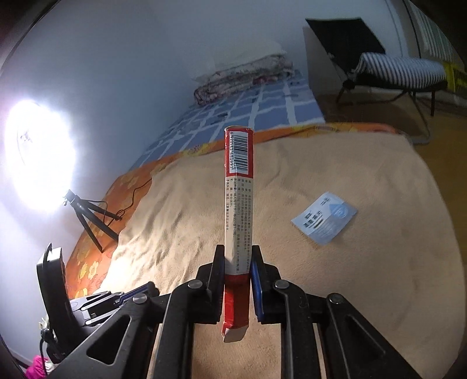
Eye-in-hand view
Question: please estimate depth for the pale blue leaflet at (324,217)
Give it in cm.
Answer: about 21.9 cm

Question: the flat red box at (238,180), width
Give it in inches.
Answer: about 0.7 in

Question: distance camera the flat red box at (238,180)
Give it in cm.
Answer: about 10.9 cm

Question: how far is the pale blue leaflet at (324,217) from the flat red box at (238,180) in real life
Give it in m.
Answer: about 0.165 m

